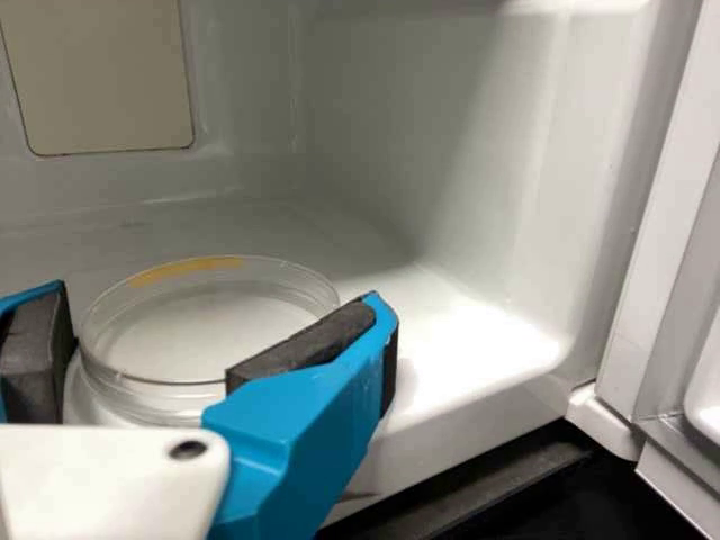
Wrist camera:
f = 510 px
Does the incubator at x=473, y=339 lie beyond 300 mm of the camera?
No
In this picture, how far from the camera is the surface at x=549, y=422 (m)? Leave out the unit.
0.229
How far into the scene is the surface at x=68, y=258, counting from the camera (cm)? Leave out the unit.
28.3
